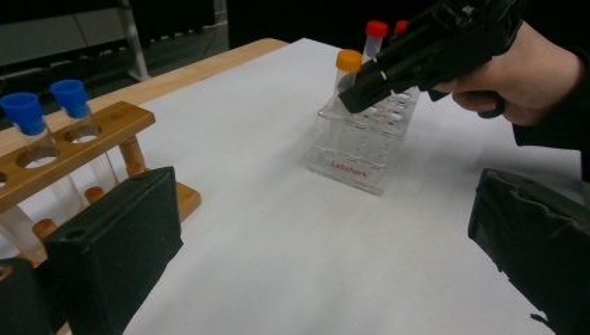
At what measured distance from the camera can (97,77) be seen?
1.723 meters

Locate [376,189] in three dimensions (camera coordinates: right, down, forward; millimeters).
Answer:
(81, 22, 301)

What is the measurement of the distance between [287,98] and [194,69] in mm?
211

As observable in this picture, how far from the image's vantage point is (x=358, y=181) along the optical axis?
1.003ft

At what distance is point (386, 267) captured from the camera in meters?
0.243

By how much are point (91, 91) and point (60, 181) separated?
1726 mm

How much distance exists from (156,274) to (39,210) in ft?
0.844

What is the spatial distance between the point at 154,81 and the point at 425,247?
465mm

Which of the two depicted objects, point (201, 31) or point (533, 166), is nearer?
point (533, 166)

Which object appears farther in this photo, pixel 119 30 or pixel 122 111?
pixel 119 30

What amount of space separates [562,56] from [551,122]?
0.178 ft

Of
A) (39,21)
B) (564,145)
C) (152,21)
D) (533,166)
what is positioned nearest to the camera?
(564,145)

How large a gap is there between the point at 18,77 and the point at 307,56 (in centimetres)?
189.7

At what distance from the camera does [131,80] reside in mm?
1729

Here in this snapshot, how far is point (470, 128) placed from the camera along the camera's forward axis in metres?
0.416

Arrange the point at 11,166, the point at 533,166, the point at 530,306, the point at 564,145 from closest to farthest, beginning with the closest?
the point at 11,166 → the point at 530,306 → the point at 564,145 → the point at 533,166

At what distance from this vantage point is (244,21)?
143.6cm

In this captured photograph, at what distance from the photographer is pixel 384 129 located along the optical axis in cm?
26.9

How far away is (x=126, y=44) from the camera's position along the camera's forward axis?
201.7 centimetres

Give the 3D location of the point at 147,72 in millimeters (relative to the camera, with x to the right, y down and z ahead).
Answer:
(-890, -576, 1836)

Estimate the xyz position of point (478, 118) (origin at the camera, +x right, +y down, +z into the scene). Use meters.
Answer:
(0.266, -0.071, 0.438)

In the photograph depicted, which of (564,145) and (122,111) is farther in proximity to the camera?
(564,145)

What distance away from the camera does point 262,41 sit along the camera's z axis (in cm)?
67.8
